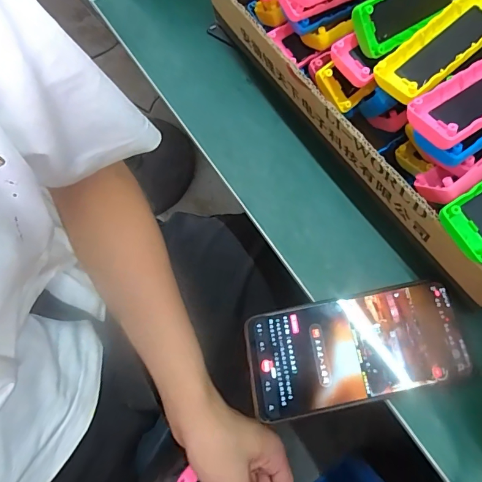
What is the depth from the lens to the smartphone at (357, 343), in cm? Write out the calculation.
Edge pixels: (249, 373), (458, 327)
Physical size across the view ≈ 16.3 cm
Size in pixels = √((458 − 249)² + (373 − 327)²) = 214 px
Focal length ≈ 400 px
Depth = focal length × physical size / size in pixels = 400 × 16.3 / 214 = 30.5 cm
